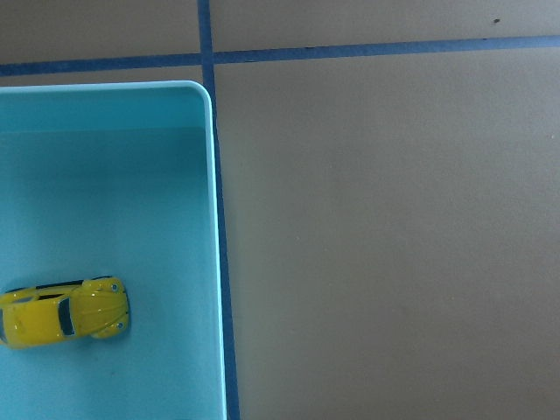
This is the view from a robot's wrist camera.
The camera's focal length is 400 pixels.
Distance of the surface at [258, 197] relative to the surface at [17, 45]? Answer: 24.2cm.
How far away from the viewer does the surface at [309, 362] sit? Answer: 36.5cm.
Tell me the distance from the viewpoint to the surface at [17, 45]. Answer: 34.1cm.
